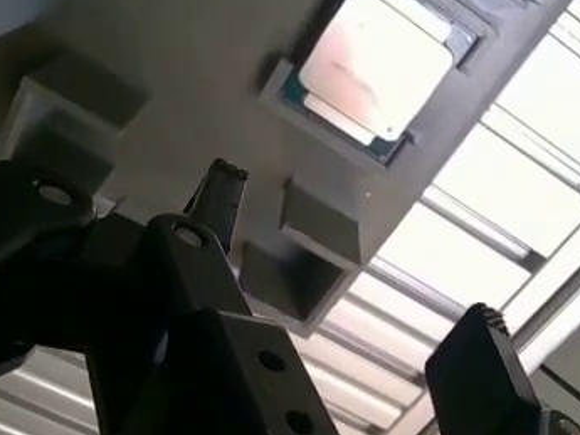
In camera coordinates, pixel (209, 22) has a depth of 0.241 m.
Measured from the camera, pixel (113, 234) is 0.108 m away.
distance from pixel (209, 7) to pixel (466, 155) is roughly 0.112 m
